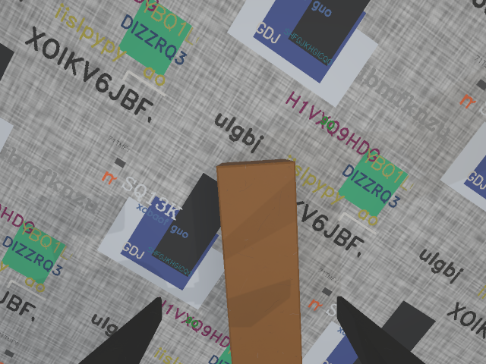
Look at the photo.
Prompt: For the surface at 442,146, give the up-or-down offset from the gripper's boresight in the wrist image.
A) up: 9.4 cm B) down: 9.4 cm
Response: A

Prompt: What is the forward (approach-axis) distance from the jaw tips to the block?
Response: 3.4 cm

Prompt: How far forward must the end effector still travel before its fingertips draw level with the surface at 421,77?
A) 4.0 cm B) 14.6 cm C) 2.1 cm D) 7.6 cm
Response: D

